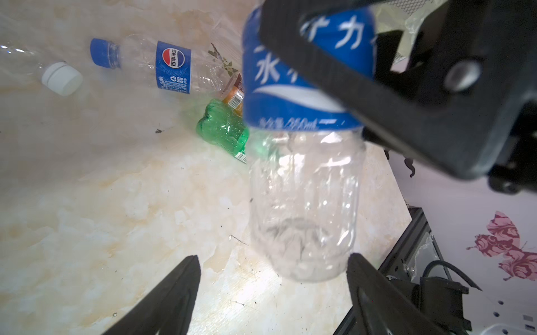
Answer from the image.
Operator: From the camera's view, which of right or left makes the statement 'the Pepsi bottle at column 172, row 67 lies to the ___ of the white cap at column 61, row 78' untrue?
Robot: left
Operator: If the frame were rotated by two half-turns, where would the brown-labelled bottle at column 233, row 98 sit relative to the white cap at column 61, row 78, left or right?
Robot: right
